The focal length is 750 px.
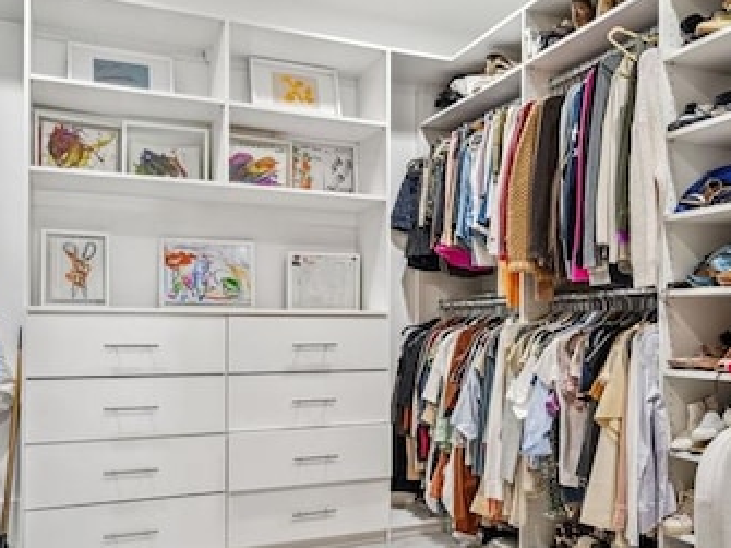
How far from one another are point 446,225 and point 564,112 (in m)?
0.82

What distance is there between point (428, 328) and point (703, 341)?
1487 millimetres

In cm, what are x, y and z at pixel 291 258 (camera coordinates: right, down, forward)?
(-35, -7, 367)

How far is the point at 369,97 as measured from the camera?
3.78 metres

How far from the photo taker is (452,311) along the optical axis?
12.8 feet

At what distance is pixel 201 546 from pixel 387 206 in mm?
1754

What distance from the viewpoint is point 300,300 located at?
3680 millimetres

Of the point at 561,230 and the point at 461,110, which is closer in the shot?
the point at 561,230

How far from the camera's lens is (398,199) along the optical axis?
146 inches

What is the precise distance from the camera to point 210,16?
3.31 metres

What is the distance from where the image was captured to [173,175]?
11.4 ft

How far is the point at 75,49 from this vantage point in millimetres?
3382

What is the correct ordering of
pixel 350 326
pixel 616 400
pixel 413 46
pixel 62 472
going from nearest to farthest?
pixel 616 400 < pixel 62 472 < pixel 350 326 < pixel 413 46

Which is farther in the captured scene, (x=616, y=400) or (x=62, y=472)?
(x=62, y=472)

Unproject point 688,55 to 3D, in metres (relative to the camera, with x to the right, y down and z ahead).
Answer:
(1.02, -0.69, 2.37)

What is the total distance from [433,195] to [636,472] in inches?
65.6

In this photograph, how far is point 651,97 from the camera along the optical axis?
2466 mm

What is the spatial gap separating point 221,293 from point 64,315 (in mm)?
789

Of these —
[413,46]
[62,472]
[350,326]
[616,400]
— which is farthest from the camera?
[413,46]

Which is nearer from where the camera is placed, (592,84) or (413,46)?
(592,84)

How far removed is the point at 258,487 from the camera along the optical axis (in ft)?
10.5

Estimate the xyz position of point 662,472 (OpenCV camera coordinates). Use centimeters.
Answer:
(94, 63, 232)

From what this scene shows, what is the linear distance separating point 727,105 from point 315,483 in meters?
2.21
